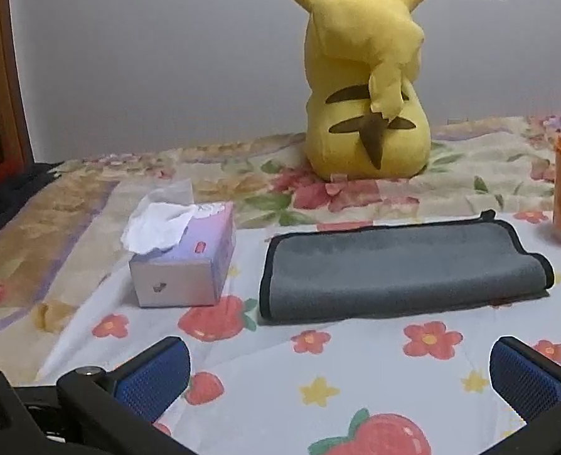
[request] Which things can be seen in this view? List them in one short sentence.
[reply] There are a yellow plush toy, a tissue box, a grey cloth, printed fabric and gripper fingers.
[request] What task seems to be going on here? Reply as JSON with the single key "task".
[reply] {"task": "folding or unfolding a grey cloth"}
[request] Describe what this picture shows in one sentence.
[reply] A gripper's two blue-padded fingers reach toward a partly folded grey cloth with black edging on a flower-and-strawberry print sheet, with a tissue box and a yellow plush toy nearby.
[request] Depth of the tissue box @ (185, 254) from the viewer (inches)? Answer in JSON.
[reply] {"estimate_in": 18.3}
